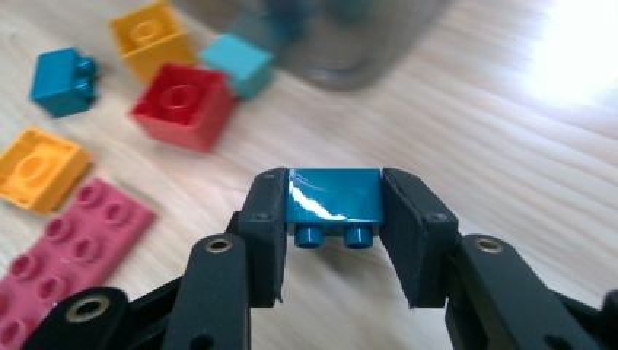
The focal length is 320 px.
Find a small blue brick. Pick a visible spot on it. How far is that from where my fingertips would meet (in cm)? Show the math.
Where the fingertips would meet: pixel (333, 193), depth ≈ 11.2 cm
Small blue brick: pixel (63, 92), depth ≈ 15.2 cm
Forward = object depth - fingertip depth = 15.2 - 11.2 = 4.0 cm
Right of the fingertips ≈ -12.7 cm
Down from the fingertips ≈ -4.6 cm
Total distance = sqrt(forward^2 + right^2 + down^2) = sqrt(4.0^2 + (-12.7)^2 + (-4.6)^2) = 14.1 cm
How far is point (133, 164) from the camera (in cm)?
14.7
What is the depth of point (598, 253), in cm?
11.4
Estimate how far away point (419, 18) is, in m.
0.174
